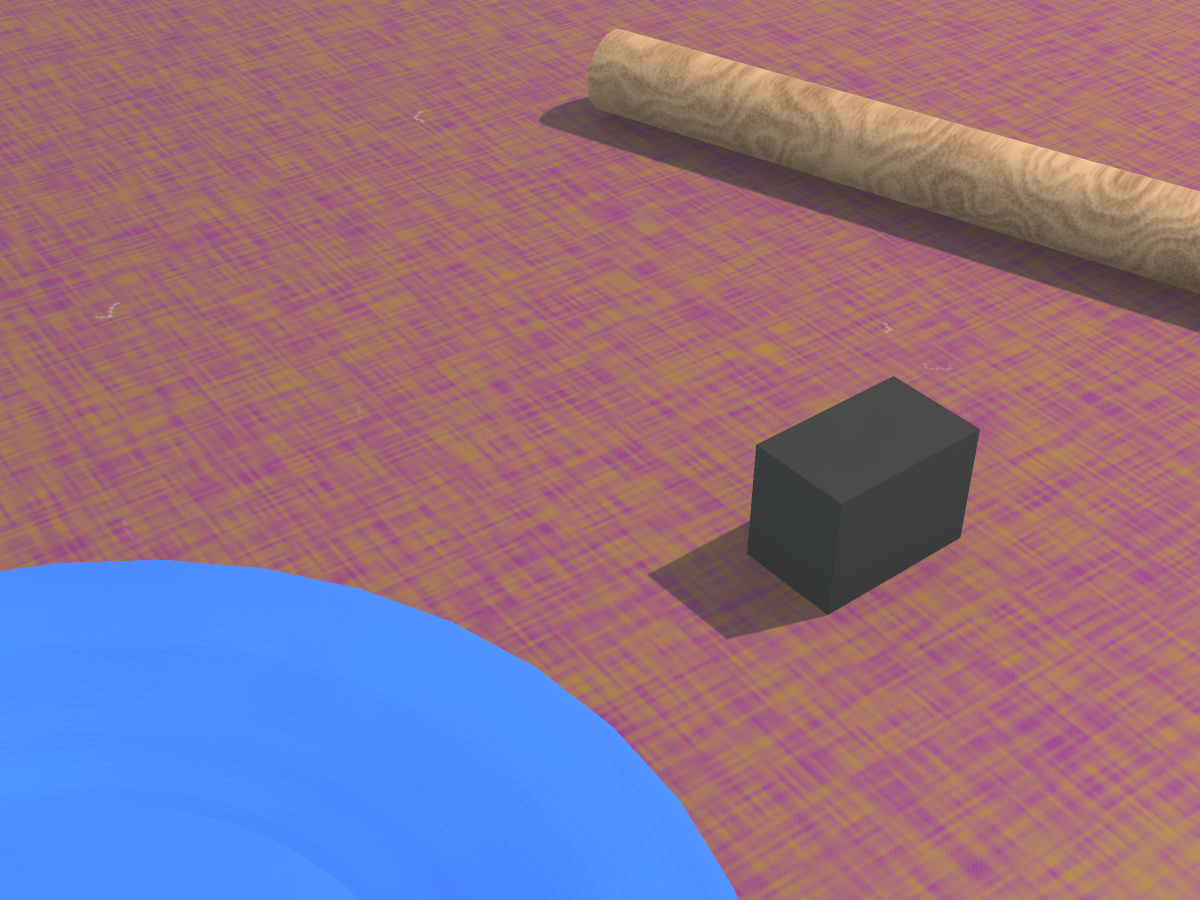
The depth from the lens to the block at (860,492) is 33.2 centimetres.
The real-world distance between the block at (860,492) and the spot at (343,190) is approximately 21.3 centimetres.
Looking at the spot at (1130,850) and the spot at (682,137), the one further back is the spot at (682,137).
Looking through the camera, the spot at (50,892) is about 28.4 centimetres away.
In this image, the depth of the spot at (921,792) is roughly 30.9 centimetres.
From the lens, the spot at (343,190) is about 48.5 centimetres away.
